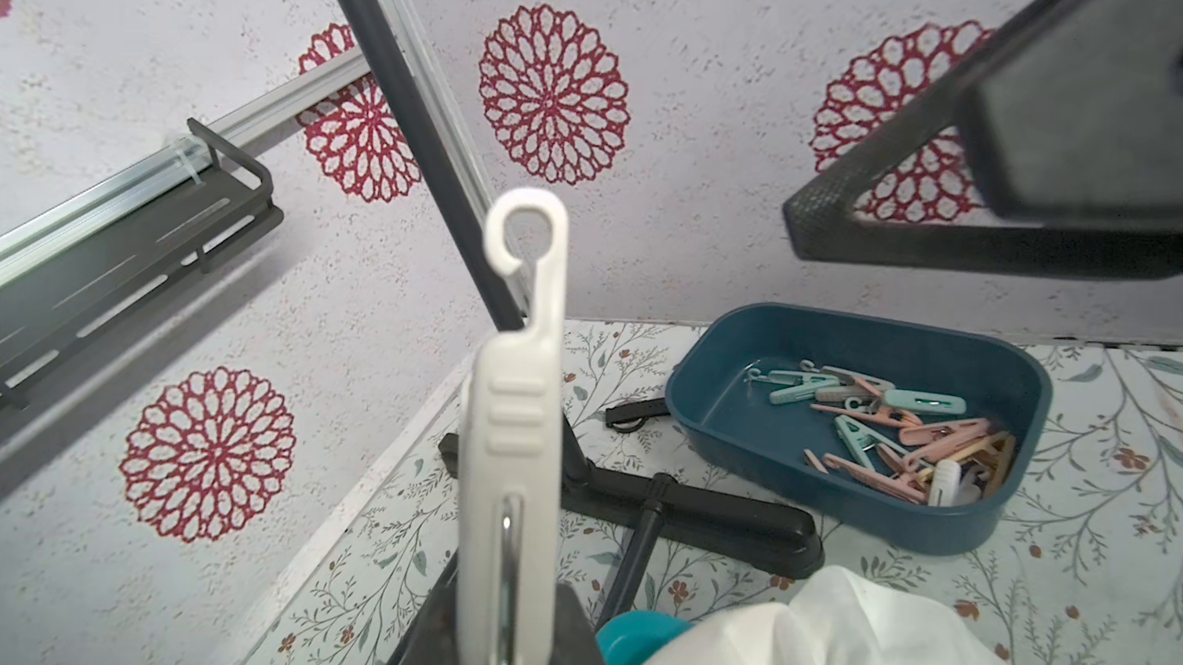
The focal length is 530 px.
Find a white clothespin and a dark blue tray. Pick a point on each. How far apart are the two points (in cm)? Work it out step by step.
White clothespin: pixel (512, 409), depth ≈ 7.4 cm
Dark blue tray: pixel (726, 409), depth ≈ 53.0 cm
Difference across the image ≈ 22.7 cm
Depth difference = 53.0 - 7.4 = 45.6 cm
Distance = √(difference across the image² + depth difference²) = √(22.7² + 45.6²) = 50.9 cm
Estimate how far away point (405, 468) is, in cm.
65.5
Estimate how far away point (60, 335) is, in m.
0.367
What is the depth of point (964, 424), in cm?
41.5
